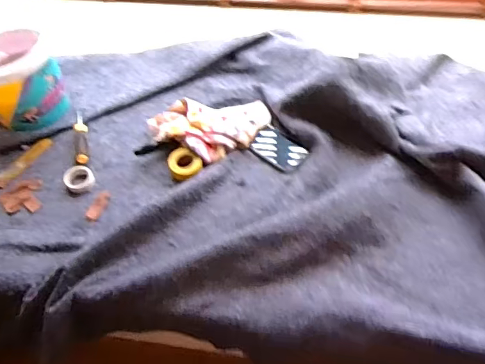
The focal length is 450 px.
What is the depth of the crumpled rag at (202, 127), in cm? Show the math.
Edges: (147, 122), (268, 126)
True span ≈ 27.1 cm
Apparent span = √((268 − 147)² + (126 − 122)²) = 121 px
Distance = focal length × true span / apparent span = 450 × 27.1 / 121 = 100.8 cm
